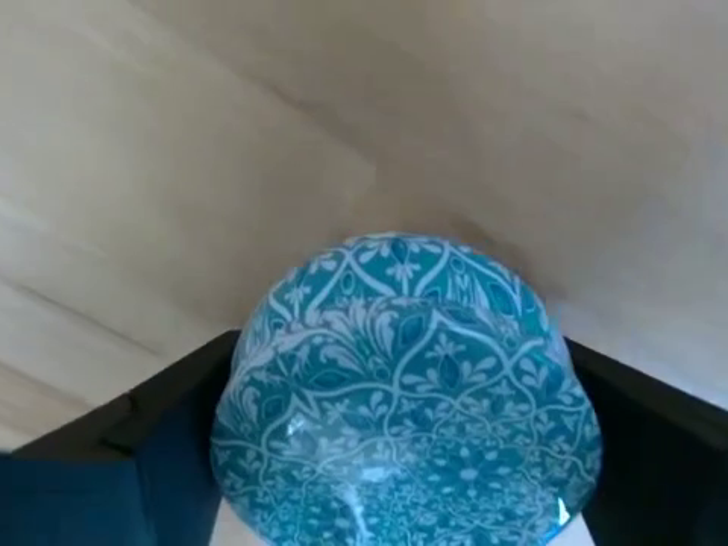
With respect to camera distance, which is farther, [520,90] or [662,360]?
[662,360]

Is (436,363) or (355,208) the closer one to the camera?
(436,363)

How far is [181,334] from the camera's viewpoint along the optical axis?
0.360 ft

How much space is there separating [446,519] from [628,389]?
0.115 ft

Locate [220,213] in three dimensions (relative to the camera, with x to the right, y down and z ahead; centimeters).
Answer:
(-2.7, -1.1, 9.3)

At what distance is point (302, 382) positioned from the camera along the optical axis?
6.9cm

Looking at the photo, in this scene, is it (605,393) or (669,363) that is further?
(669,363)

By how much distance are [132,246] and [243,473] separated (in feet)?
0.17

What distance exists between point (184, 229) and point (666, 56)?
8.8cm

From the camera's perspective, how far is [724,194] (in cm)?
8.8

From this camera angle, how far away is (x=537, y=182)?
0.09 m

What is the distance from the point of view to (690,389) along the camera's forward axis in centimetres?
11.3

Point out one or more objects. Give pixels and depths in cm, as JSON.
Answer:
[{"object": "blue patterned dome", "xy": [396, 410], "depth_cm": 6.9}]

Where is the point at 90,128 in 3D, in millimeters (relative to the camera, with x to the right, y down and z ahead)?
(-48, -26, 85)

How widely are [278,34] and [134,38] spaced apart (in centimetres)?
2.3

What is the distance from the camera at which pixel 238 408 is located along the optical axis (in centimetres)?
7.2

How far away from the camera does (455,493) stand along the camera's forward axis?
74 millimetres

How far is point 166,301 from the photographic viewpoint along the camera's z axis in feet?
0.34
